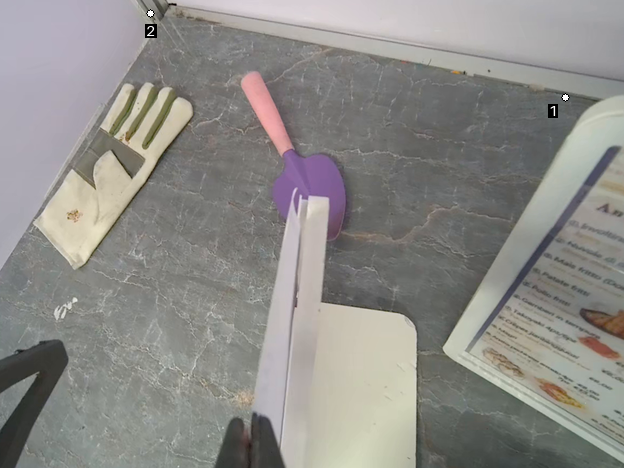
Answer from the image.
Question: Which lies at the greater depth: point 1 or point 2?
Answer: Point 2

